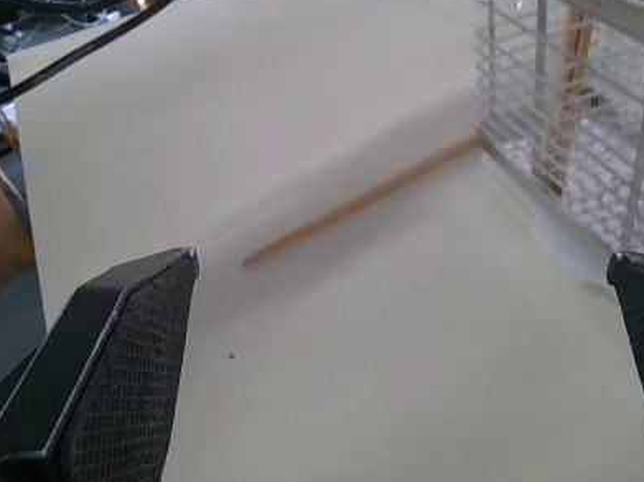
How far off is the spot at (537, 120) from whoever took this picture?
Approx. 14.7 in.

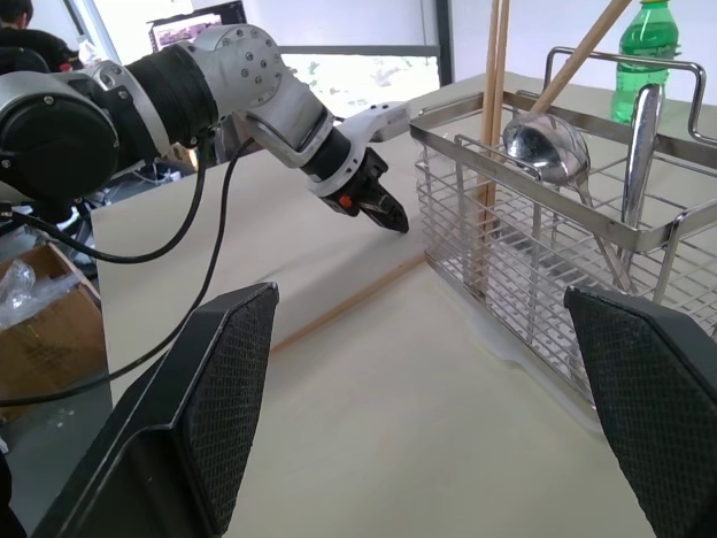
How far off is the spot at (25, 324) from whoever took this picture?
Approx. 46.1 in.

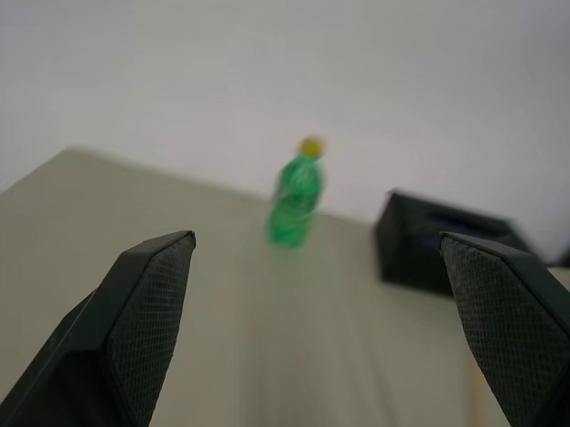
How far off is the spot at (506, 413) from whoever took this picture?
Approx. 2.9 in.

